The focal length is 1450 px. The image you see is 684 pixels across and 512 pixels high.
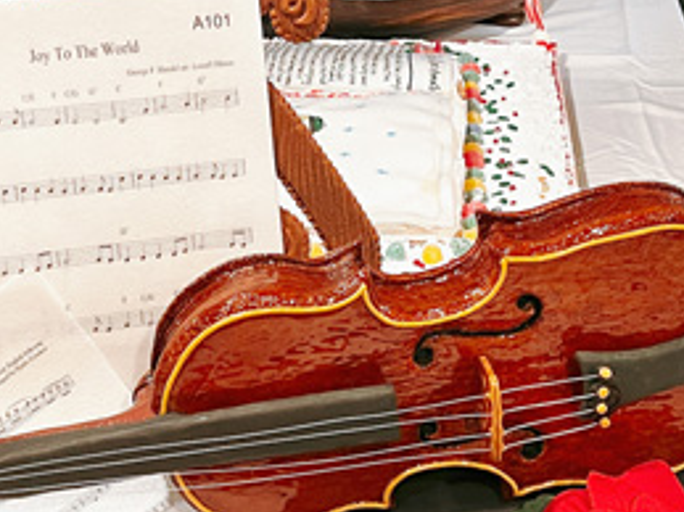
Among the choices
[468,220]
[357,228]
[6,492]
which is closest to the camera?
[6,492]

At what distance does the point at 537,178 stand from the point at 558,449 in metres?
0.63

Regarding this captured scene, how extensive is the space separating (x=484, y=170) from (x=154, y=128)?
25.4 inches

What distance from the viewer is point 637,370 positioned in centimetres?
96

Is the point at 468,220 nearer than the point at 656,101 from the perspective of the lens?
Yes

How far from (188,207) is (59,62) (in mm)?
140

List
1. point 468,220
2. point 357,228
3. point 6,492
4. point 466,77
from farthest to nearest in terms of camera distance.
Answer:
point 466,77 → point 468,220 → point 357,228 → point 6,492

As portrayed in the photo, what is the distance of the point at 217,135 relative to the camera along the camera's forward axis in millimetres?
1033

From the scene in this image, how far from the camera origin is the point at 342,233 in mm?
1139

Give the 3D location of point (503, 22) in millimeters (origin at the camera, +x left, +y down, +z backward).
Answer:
(-216, -314, -1958)

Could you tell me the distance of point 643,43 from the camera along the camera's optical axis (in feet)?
6.39

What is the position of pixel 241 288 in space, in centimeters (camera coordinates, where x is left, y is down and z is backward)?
(6, 2, -93)

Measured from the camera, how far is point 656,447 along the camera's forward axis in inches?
39.8

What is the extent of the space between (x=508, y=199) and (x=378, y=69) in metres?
0.27

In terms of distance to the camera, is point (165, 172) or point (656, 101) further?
point (656, 101)

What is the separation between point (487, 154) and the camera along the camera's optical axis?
1618mm

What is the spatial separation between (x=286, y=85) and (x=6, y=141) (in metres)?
0.72

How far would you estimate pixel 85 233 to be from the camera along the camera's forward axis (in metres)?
1.03

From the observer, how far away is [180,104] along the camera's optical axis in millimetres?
1019

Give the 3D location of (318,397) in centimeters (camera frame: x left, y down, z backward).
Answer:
(2, 9, -92)

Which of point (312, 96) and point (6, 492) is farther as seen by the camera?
point (312, 96)

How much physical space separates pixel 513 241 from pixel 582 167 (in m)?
0.70

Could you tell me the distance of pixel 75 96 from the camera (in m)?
1.00
